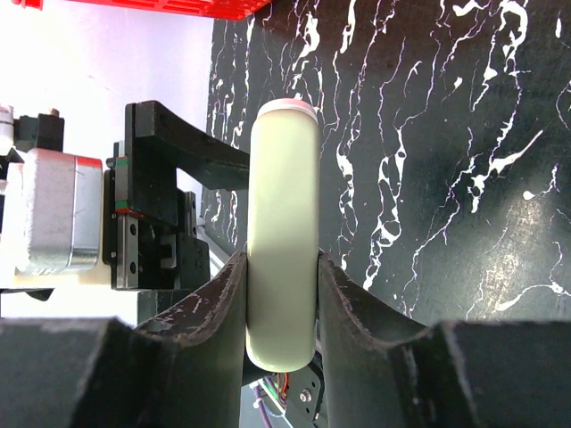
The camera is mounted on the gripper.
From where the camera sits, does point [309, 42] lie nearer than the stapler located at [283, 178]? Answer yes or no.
no

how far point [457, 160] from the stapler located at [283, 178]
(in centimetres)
16.7 centimetres

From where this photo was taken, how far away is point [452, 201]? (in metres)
0.255 metres

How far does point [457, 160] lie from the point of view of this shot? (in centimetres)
24.9 centimetres

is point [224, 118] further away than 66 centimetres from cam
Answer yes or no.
no

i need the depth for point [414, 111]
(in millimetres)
273 millimetres

